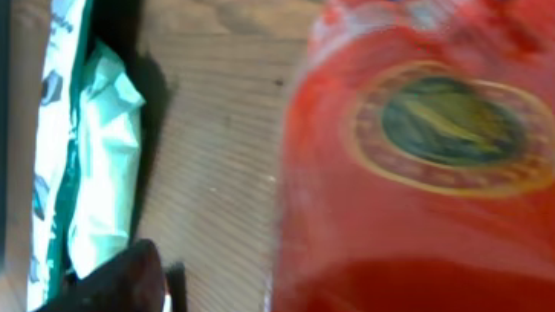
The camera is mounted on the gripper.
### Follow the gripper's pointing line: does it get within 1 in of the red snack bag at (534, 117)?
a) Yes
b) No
b)

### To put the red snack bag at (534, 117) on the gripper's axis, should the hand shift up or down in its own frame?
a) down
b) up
b)

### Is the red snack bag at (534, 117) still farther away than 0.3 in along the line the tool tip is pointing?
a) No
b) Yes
b)

